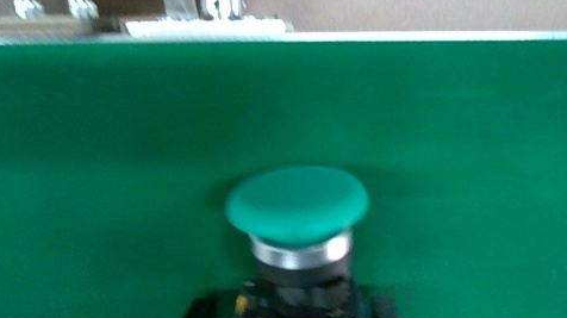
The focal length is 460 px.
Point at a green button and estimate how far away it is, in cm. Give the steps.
Position in the image: (299, 206)
Edges: (229, 220), (365, 193)
Span in pixels = sqrt((365 - 229)^2 + (220 - 193)^2) = 139 px
True span: about 4.0 cm
Distance from the camera = focal length * true span / span in pixels = 460 * 4.0 / 139 = 13.2 cm
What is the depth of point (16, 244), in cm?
14.4
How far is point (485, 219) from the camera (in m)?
0.15
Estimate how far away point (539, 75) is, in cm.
14.3
